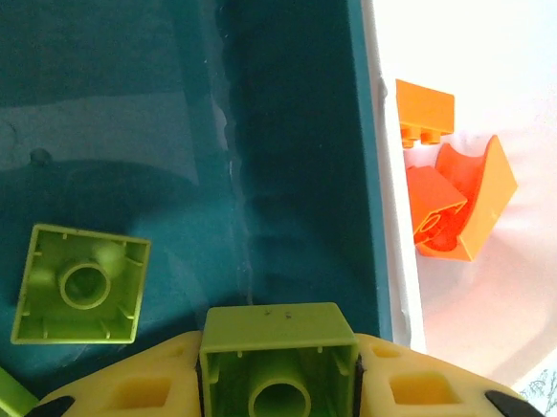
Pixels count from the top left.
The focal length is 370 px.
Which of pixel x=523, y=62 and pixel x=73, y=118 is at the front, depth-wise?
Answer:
The closer one is pixel x=73, y=118.
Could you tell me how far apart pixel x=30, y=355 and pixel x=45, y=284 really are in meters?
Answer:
Close to 0.033 m.
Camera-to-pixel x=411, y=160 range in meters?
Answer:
About 0.218 m.
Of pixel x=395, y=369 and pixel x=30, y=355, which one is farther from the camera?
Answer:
Farther: pixel x=30, y=355
